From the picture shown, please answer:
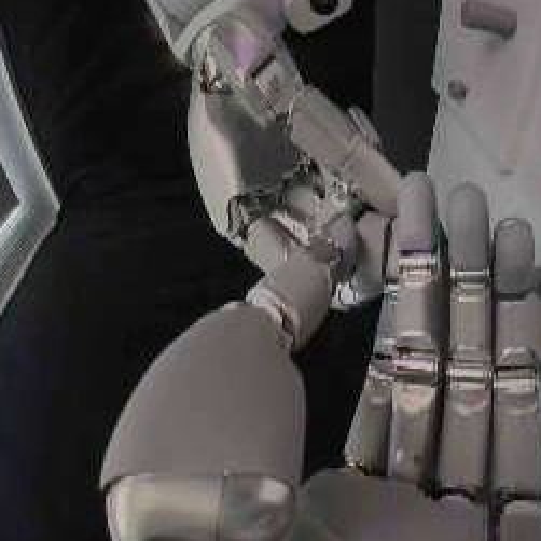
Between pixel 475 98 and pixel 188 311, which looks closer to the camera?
pixel 475 98

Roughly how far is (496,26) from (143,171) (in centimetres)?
159.4

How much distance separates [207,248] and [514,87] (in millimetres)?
1022

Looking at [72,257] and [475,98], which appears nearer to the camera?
[475,98]

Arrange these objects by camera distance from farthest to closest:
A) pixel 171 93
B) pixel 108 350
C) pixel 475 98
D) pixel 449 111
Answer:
pixel 171 93 > pixel 108 350 > pixel 449 111 > pixel 475 98

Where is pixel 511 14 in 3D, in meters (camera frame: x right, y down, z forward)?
(0.142, -0.138, 0.118)

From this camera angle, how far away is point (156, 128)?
1.30m

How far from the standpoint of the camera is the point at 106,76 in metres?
1.09

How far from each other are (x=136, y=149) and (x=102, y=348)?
84.2 centimetres

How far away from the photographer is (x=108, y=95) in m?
1.15

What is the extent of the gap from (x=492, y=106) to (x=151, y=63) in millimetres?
1258

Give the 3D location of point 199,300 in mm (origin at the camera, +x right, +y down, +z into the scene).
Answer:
(-232, 75, 946)

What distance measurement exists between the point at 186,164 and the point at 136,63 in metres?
0.47

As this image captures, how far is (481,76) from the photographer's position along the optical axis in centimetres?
17.0

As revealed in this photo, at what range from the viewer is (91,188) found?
150.9 cm

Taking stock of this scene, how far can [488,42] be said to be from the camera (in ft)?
0.50

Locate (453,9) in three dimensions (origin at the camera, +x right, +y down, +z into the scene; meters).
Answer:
(0.150, -0.194, 0.190)

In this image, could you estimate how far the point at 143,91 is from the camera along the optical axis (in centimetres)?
115.7

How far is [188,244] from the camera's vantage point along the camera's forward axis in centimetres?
112.0

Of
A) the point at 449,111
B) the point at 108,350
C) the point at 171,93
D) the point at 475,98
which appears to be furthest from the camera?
the point at 171,93

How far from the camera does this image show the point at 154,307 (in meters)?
0.97

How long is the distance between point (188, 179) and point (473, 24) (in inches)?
54.33

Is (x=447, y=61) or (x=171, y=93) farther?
(x=171, y=93)
